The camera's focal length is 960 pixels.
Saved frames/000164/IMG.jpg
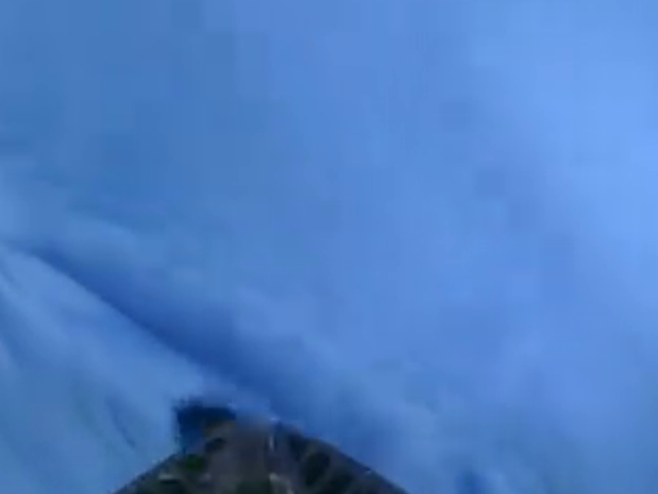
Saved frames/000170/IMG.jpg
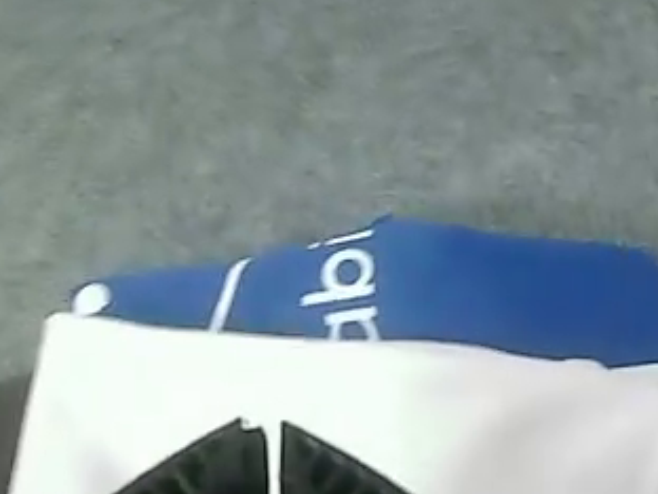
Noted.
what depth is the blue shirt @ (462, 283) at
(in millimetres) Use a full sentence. The blue shirt @ (462, 283) is at a depth of 233 millimeters.
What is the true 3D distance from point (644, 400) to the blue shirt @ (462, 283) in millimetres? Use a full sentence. A straight line from point (644, 400) to the blue shirt @ (462, 283) would be 50 millimeters long.
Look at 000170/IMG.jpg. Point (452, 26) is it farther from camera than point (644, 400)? yes
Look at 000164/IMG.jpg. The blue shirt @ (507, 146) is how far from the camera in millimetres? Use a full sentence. The camera is separated from the blue shirt @ (507, 146) by 141 millimeters.
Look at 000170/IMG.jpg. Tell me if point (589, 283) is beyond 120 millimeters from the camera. yes
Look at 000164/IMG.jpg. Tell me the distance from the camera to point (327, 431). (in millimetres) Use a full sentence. The depth of point (327, 431) is 149 millimeters.
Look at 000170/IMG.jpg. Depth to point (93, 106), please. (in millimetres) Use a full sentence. The picture puts point (93, 106) at a depth of 358 millimeters.
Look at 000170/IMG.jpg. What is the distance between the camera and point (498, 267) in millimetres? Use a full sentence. The distance from the camera to point (498, 267) is 235 millimeters.
